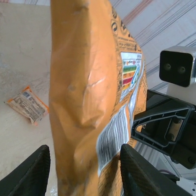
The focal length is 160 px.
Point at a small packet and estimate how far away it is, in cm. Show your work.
Pixel: (28, 105)
Edge pixels: (17, 95), (40, 120)
Apparent size = sqrt((40 - 17)^2 + (120 - 95)^2) = 34 px
Actual size ≈ 8.8 cm
Depth = focal length * actual size / apparent size = 160 * 8.8 / 34 = 41.4 cm
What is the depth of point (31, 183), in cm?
7.2
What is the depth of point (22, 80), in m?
0.46
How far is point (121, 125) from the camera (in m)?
0.11
